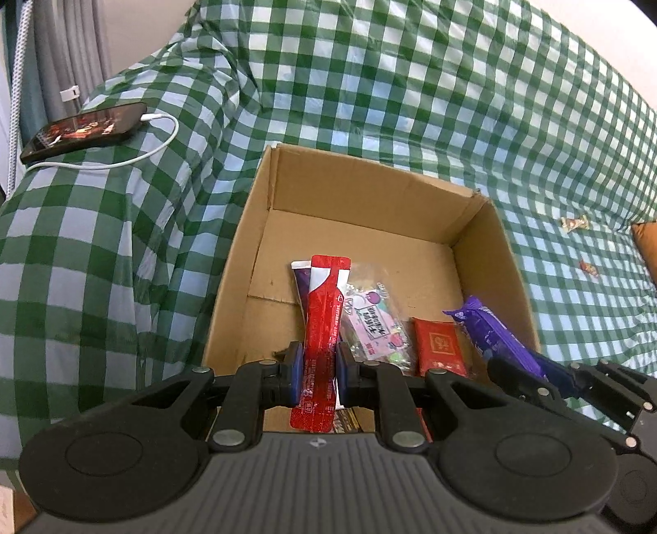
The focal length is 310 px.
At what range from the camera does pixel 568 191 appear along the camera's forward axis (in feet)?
1.96

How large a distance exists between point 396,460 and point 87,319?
9.56 inches

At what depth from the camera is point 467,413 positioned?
64mm

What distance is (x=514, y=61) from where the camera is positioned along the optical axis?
414 millimetres

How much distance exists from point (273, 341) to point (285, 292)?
0.191 ft

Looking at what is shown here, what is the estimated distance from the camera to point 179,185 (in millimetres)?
319

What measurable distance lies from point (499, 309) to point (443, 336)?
0.238 ft

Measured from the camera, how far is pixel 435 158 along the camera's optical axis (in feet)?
1.85

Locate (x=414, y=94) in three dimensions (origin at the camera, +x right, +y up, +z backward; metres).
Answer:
(0.182, 0.348, -0.496)

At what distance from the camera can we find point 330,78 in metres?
0.48

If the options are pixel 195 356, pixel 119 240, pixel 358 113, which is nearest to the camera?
pixel 119 240

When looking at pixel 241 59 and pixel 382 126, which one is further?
pixel 382 126

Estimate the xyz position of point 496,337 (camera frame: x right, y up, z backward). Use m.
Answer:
(0.114, -0.041, -0.173)

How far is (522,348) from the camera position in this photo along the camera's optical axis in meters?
0.16

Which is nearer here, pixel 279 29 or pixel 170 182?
pixel 170 182

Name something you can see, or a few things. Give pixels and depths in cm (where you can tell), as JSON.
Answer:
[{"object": "long red stick packet", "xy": [325, 325], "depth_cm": 16.0}, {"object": "open cardboard box", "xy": [361, 193], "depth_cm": 36.3}, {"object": "orange cushion", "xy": [647, 251]}, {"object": "pink candy bag", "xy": [374, 325], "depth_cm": 31.3}, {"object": "phone", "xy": [82, 132], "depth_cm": 22.8}]

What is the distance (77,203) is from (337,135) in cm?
48.0

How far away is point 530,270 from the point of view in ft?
1.52
